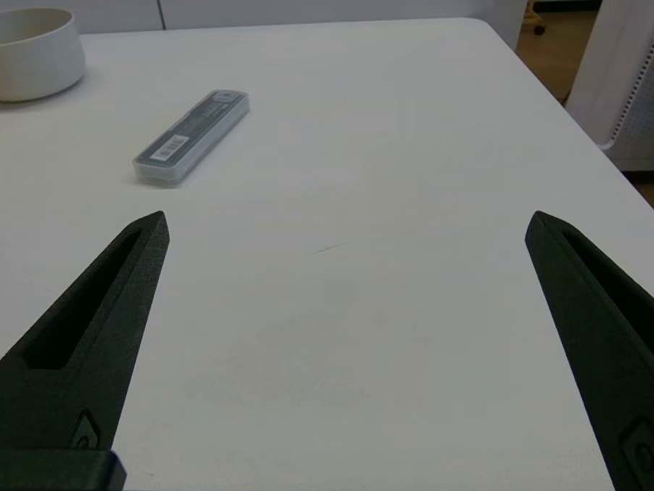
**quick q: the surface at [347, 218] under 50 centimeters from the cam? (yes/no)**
yes

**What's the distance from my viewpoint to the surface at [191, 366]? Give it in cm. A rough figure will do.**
The z-distance from the camera to the surface at [191, 366] is 26 centimeters.

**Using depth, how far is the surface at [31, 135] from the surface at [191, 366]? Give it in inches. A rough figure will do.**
The real-world distance between the surface at [31, 135] and the surface at [191, 366] is approximately 12 inches.

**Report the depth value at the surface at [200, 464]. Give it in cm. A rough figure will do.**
The camera is separated from the surface at [200, 464] by 22 centimeters.

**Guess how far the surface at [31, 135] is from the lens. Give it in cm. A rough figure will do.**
The estimated depth of the surface at [31, 135] from the camera is 42 centimeters.

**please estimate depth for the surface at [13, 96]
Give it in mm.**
Seen from the camera, the surface at [13, 96] lies at a depth of 445 millimeters.

